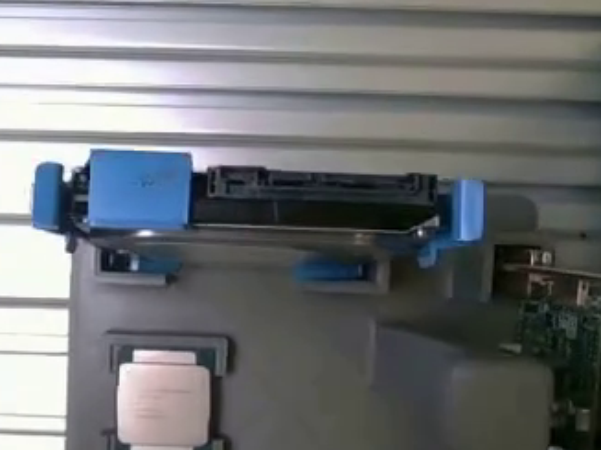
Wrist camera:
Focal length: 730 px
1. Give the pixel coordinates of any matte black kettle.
I can't see the matte black kettle here.
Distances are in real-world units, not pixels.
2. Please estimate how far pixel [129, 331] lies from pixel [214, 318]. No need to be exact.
Estimated: 40 mm.
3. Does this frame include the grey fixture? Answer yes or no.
Yes.
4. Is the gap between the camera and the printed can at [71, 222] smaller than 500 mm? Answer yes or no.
I can't tell, because I don't see any printed can.
